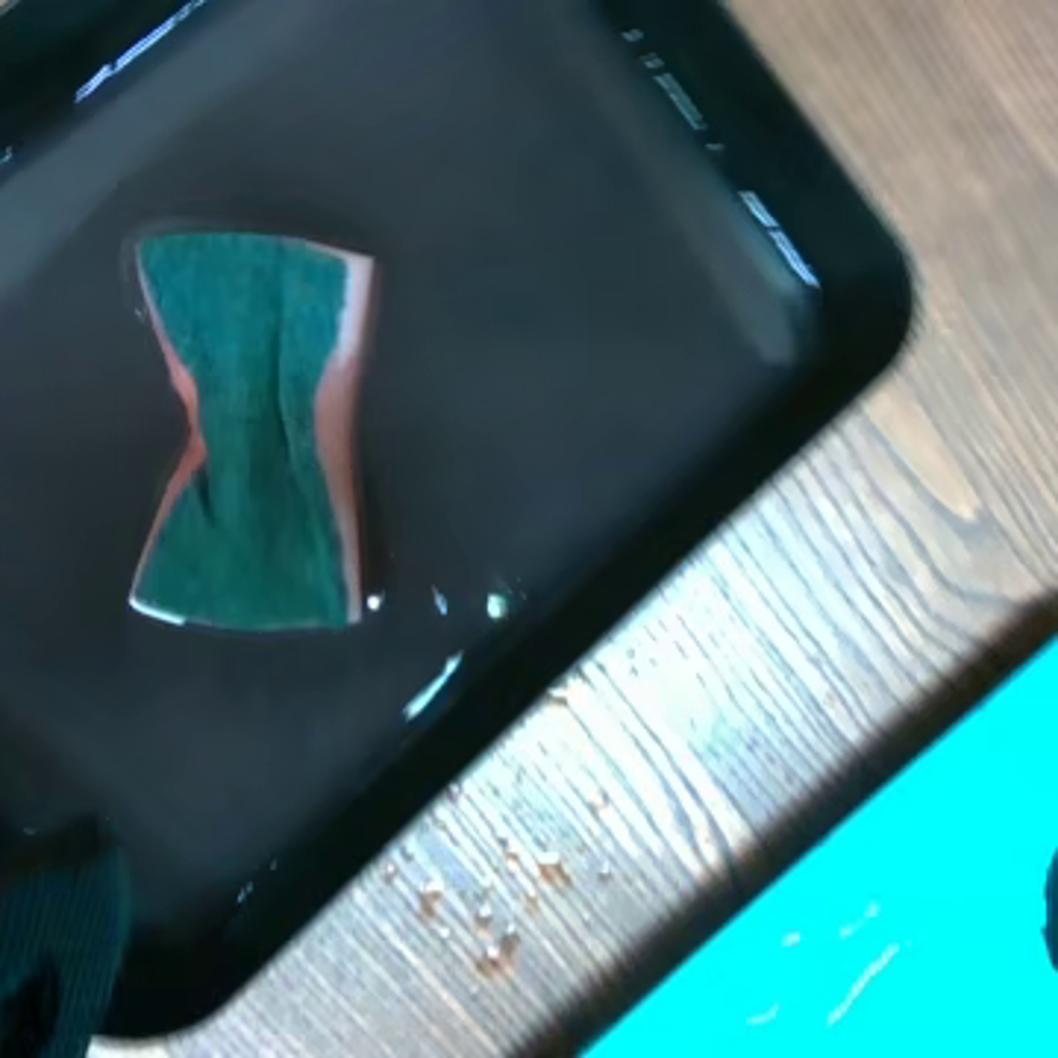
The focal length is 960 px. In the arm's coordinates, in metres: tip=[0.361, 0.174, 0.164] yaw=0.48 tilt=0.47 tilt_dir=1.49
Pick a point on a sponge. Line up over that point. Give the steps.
Sponge: pixel (257, 298)
Where the gripper would land: (419, 618)
Offset right in the picture ≈ -0.039 m
Offset up in the picture ≈ 0.078 m
Picture right, in the arm's axes = (cos(yaw), sin(yaw)) = (cos(0.48), sin(0.48)) = (0.887, 0.462)
Picture up, in the arm's axes = (-sin(yaw), cos(yaw)) = (-0.462, 0.887)
Move = offset right × picture right + offset up × picture up = -0.039 × (0.887, 0.462) + 0.078 × (-0.462, 0.887) = (-0.071, 0.051) m
New position = tip + move = (0.361, 0.174) + (-0.071, 0.051) = (0.290, 0.225) m
Distance to move = √((-0.071)² + 0.051²) = 0.087 m
Lined up before moving (within 0.02 m)? 0.087 ≥ 0.02, so no
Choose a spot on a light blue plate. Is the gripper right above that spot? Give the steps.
Light blue plate: pixel (877, 959)
Where the gripper would land: (419, 618)
Offset right in the picture ≈ 0.145 m
Offset up in the picture ≈ -0.115 m
Picture right, in the arm's axes = (cos(yaw), sin(yaw)) = (cos(0.48), sin(0.48)) = (0.887, 0.462)
Picture up, in the arm's axes = (-sin(yaw), cos(yaw)) = (-0.462, 0.887)
Move = offset right × picture right + offset up × picture up = 0.145 × (0.887, 0.462) + (-0.115) × (-0.462, 0.887) = (0.182, -0.035) m
New position = tip + move = (0.361, 0.174) + (0.182, -0.035) = (0.543, 0.139) m
Distance to move = √(0.182² + (-0.035)²) = 0.185 m
Lined up (within 0.02 m)? 0.185 ≥ 0.02, so no
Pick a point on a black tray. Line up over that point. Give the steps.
Black tray: pixel (559, 151)
Where the gripper would land: (419, 618)
Offset right in the picture ≈ 0.037 m
Offset up in the picture ≈ 0.126 m
Picture right, in the arm's axes = (cos(yaw), sin(yaw)) = (cos(0.48), sin(0.48)) = (0.887, 0.462)
Picture up, in the arm's axes = (-sin(yaw), cos(yaw)) = (-0.462, 0.887)
Move = offset right × picture right + offset up × picture up = 0.037 × (0.887, 0.462) + 0.126 × (-0.462, 0.887) = (-0.025, 0.129) m
New position = tip + move = (0.361, 0.174) + (-0.025, 0.129) = (0.336, 0.303) m
Distance to move = √((-0.025)² + 0.129²) = 0.131 m
Lined up before moving (within 0.02 m)? 0.131 ≥ 0.02, so no
